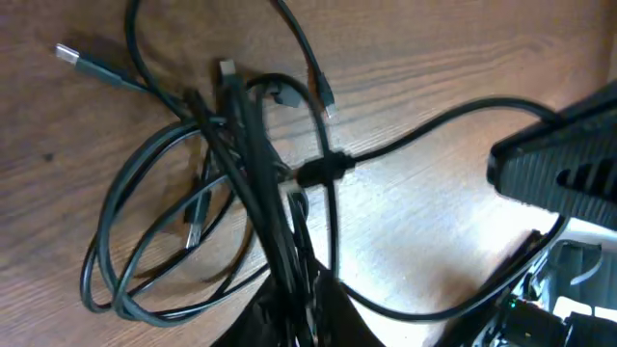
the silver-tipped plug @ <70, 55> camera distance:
12.6 centimeters
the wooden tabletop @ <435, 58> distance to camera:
27.7 centimeters
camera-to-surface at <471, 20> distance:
30.2 centimeters
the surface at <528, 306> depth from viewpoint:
42.3 centimeters
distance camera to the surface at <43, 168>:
12.7 centimeters
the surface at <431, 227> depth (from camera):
32.8 centimeters
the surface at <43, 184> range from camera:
12.8 centimeters
